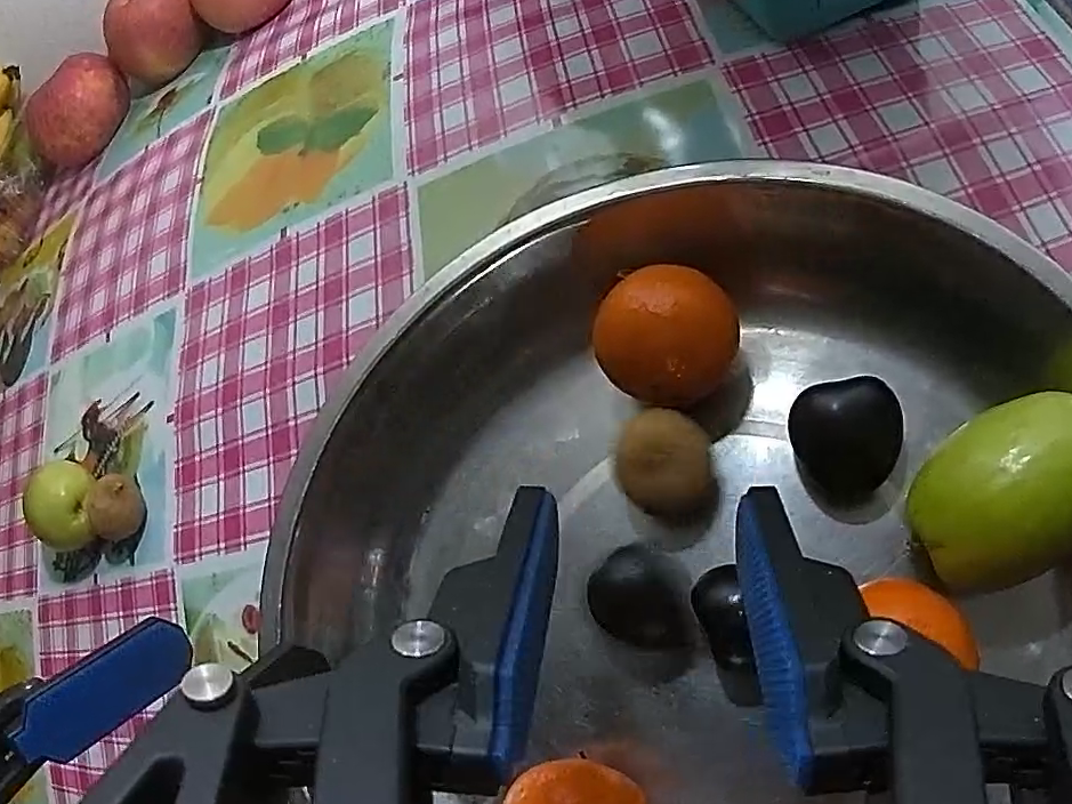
Suppose the camera were aimed squarely at the kiwi-like brown fruit at (659, 458). Which way, left or right, should it pan to center the green fruit at (1015, 489)?
Answer: Right
If the image is rotated 180 degrees, which side of the green fruit at (1015, 489) does the kiwi-like brown fruit at (659, 458) end up on: right or left?
Answer: Right
